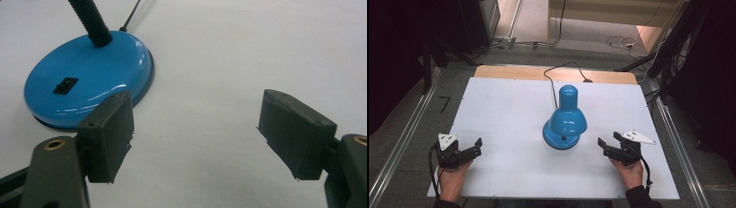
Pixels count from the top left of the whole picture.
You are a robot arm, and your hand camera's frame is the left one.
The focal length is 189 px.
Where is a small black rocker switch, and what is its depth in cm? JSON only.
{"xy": [66, 86], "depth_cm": 18.2}
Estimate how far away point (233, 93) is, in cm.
18.6
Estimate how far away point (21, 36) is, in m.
0.32
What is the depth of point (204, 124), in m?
0.17
